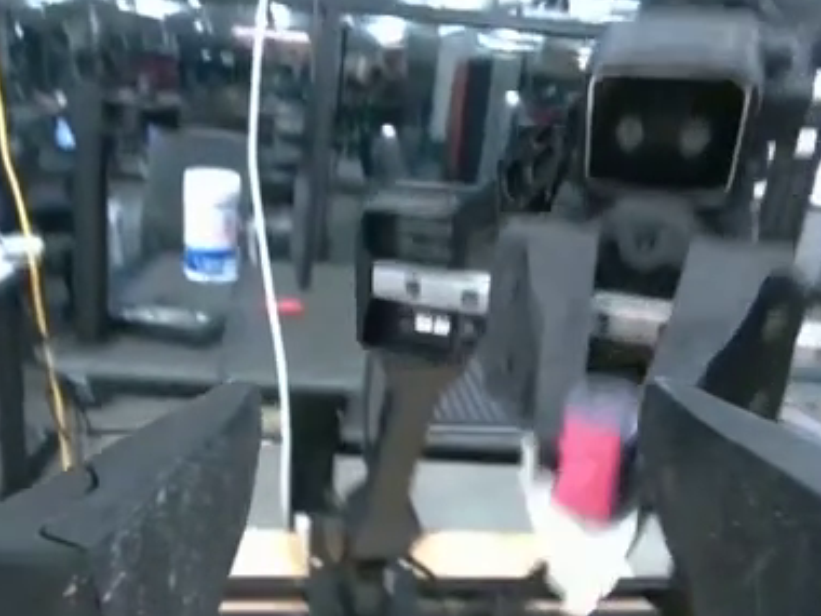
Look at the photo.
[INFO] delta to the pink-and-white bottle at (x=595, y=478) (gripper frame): 35 millimetres right, 36 millimetres down, 30 millimetres forward
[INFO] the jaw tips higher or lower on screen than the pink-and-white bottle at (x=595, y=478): higher
